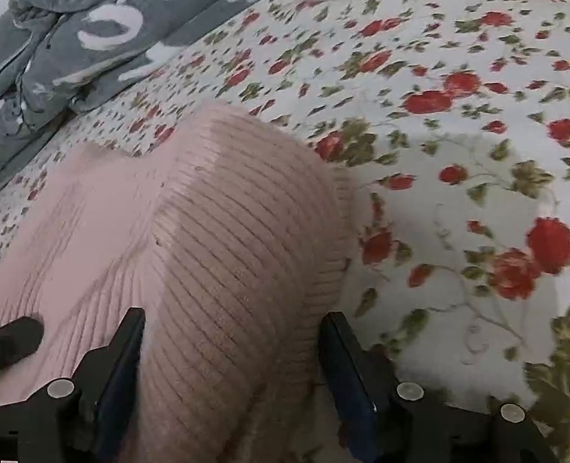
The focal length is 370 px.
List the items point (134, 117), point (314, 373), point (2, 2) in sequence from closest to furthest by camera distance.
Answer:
point (314, 373)
point (134, 117)
point (2, 2)

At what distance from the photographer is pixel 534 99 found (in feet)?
0.409

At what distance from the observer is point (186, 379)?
82 mm

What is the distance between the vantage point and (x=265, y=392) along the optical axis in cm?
9.7

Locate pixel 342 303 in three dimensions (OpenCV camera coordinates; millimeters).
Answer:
(19, 24, 120)

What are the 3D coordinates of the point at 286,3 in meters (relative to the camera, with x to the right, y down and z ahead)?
(0.008, -0.227, 0.319)

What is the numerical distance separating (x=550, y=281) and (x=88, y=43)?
0.508m

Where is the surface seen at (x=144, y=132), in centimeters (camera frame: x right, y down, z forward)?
(-13.5, -9.7, 33.1)

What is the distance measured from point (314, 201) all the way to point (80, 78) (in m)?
0.469

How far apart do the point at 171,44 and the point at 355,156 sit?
1.135ft

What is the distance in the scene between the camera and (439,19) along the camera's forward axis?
189 millimetres

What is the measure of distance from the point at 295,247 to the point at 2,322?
172 mm

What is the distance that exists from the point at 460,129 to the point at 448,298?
2.87 inches

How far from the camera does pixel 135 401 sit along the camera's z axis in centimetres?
8.1

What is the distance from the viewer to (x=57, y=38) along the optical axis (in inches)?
15.12

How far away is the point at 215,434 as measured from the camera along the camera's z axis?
0.268 ft

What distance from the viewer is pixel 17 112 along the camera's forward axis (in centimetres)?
45.6

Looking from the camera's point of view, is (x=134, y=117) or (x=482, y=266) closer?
(x=482, y=266)

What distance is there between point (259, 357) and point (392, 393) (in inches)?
1.40

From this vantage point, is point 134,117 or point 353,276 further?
point 134,117

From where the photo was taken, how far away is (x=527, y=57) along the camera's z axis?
0.139 meters

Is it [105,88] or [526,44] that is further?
[105,88]

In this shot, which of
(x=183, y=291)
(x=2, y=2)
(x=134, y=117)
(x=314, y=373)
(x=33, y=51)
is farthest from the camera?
(x=2, y=2)
